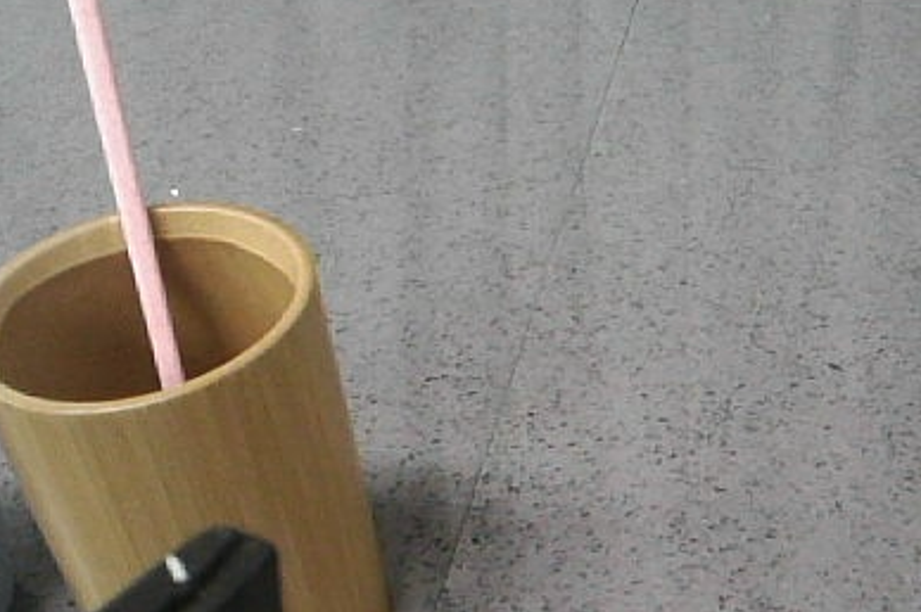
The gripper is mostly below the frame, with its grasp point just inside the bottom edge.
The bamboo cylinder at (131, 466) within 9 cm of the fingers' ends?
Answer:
no
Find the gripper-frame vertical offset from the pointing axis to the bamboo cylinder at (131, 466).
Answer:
5.9 cm down
